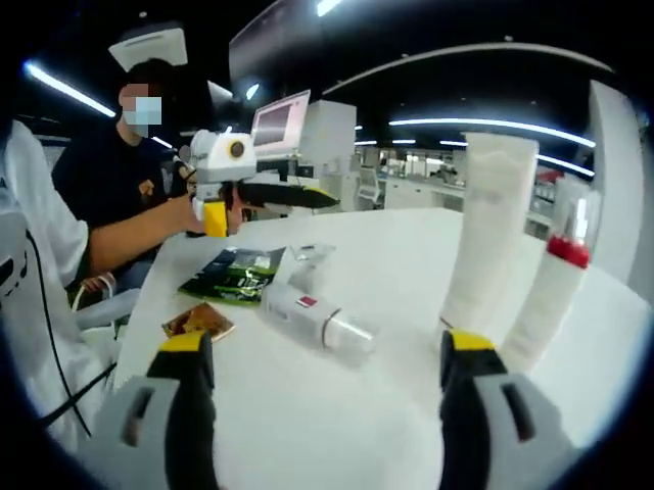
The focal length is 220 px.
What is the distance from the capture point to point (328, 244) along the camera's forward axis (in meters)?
0.415

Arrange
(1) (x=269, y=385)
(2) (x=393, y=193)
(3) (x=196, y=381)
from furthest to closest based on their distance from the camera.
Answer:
(2) (x=393, y=193), (1) (x=269, y=385), (3) (x=196, y=381)

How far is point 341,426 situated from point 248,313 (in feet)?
0.492

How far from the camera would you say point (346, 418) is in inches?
4.32

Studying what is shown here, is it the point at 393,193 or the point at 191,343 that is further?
the point at 393,193

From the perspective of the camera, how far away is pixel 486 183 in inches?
4.48

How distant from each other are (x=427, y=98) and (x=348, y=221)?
4.431 metres

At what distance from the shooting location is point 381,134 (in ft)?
15.992

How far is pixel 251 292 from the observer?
9.68 inches

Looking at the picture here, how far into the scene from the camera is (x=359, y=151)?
204.70 inches

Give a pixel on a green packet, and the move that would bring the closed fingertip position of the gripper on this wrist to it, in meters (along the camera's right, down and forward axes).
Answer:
(236, 274), offset (-0.138, -0.012, 0.155)

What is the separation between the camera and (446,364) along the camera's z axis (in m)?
0.079

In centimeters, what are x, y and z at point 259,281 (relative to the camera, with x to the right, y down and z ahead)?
(-8.8, 5.0, 27.0)

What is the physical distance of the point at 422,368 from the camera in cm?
14.9

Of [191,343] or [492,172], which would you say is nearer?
[191,343]

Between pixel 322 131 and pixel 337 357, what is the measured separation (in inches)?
199.27

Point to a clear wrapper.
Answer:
(311,252)

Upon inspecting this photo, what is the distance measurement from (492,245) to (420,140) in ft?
18.868

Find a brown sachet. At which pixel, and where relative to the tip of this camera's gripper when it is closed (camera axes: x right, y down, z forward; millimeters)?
[200, 324], offset (-138, 26, 52)

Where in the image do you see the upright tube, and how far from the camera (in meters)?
(489, 245), 0.116 meters

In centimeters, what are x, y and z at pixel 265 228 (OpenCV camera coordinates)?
(-14.9, -3.8, 51.0)
